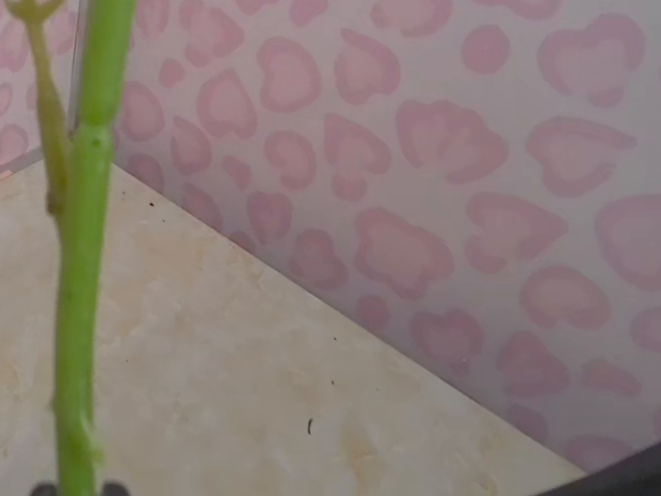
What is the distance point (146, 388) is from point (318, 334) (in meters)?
0.17

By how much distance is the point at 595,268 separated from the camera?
2.113 ft

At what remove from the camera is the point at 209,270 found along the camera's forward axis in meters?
0.66

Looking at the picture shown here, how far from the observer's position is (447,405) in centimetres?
64.6

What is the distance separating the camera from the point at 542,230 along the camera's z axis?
2.124 feet

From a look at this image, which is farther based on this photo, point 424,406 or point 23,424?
point 424,406

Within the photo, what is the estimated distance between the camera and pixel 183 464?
506mm

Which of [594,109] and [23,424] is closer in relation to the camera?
[23,424]

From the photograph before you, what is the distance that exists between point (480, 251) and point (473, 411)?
4.88 inches

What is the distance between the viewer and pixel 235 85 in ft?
2.30

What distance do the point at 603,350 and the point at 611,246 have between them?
86mm

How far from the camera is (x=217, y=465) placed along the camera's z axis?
0.52m

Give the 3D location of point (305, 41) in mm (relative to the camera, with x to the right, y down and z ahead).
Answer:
(-23, -180, 650)

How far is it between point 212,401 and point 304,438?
7.2 cm

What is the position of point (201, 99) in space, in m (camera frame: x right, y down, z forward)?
(-0.136, -0.148, 0.725)

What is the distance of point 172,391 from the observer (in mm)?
547

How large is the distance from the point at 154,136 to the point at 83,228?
2.375ft

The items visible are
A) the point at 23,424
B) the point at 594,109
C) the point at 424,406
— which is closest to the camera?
the point at 23,424

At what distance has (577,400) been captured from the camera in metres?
0.70

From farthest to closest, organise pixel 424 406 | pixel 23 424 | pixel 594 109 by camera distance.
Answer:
pixel 424 406 → pixel 594 109 → pixel 23 424

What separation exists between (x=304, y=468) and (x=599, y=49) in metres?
0.35

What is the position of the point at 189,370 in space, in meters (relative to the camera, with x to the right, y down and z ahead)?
(-0.116, 0.095, 0.566)

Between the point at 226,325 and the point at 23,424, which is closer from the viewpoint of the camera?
the point at 23,424
